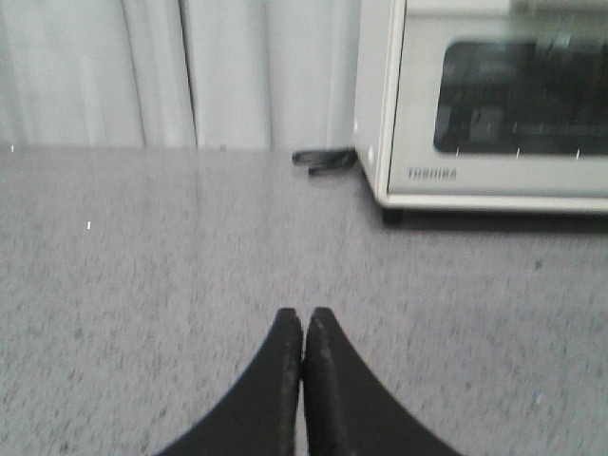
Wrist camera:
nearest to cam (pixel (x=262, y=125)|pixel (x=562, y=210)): Pixel (x=562, y=210)
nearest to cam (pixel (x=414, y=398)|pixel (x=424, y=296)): Pixel (x=414, y=398)
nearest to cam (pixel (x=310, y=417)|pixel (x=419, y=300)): Pixel (x=310, y=417)
